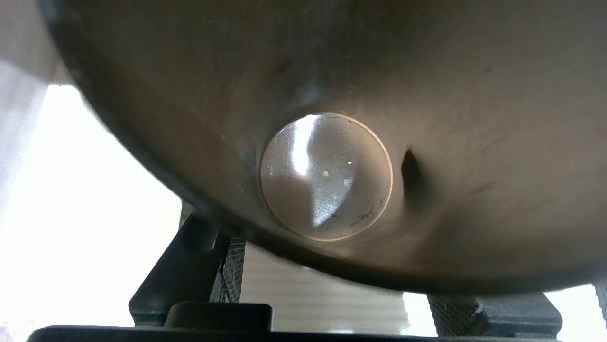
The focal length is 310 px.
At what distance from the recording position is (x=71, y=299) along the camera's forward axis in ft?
0.63

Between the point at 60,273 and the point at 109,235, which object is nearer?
the point at 60,273

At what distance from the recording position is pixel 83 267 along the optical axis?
0.652ft

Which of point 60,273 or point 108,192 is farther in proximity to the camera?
point 108,192

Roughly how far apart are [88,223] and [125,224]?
2.2cm

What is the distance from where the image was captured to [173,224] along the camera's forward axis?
0.22m

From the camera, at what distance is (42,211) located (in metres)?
0.18

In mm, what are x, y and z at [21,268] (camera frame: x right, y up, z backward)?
(-150, -51, -163)

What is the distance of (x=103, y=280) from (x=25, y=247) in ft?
0.16

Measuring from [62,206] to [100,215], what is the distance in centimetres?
3.0

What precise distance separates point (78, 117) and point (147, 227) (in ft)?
0.29

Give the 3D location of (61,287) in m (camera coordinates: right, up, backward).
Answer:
(-0.147, -0.070, -0.185)

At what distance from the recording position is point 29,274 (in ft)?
0.55

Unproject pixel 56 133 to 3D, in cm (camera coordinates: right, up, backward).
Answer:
(-15.4, 2.5, -19.1)

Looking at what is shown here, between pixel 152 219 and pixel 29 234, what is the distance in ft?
0.22

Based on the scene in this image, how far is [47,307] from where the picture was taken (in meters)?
0.18

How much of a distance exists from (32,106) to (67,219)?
0.07m

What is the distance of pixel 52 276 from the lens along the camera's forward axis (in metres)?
0.18

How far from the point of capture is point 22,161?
17.2cm

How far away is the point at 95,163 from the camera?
0.21 meters
